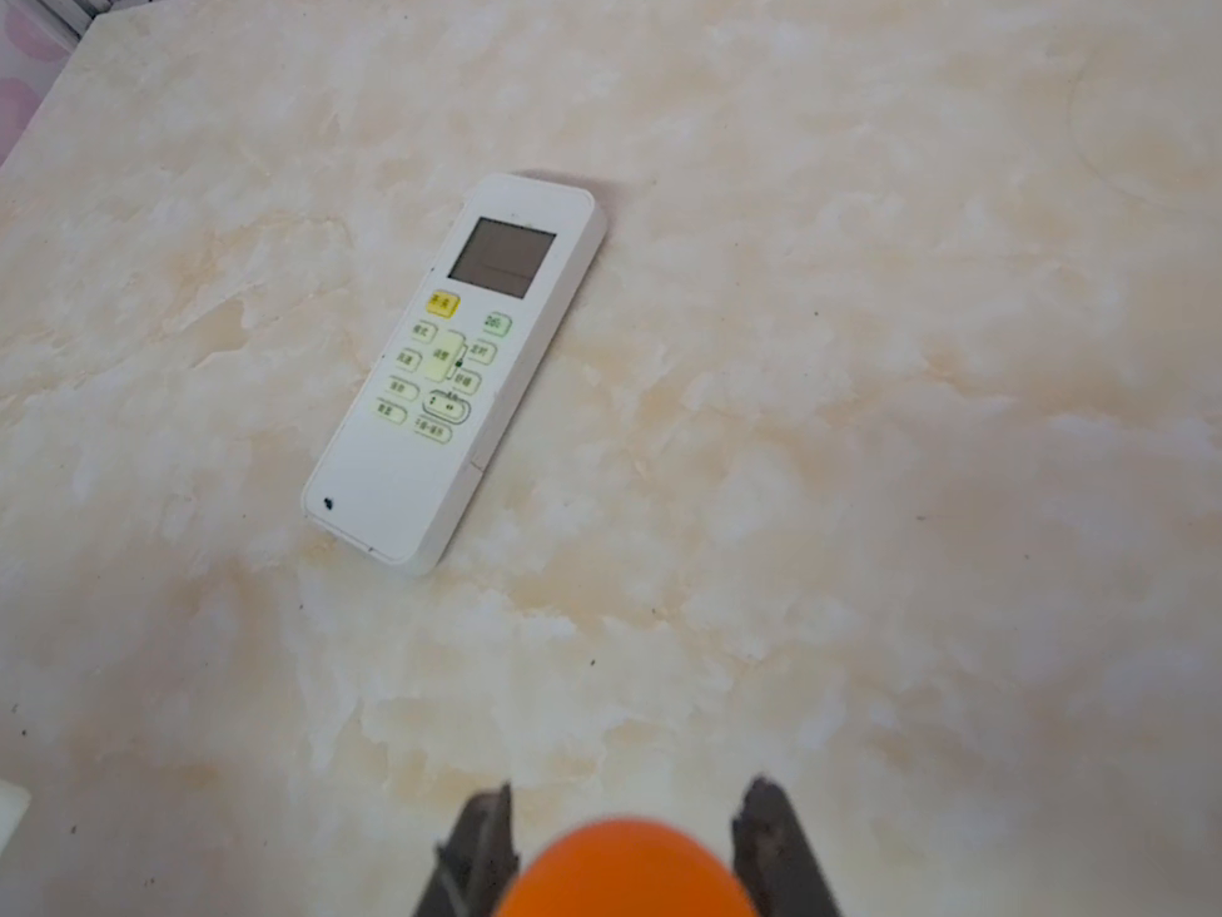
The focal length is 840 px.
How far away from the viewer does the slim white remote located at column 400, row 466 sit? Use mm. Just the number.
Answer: 265
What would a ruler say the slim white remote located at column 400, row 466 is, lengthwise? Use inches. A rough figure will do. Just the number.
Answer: 5
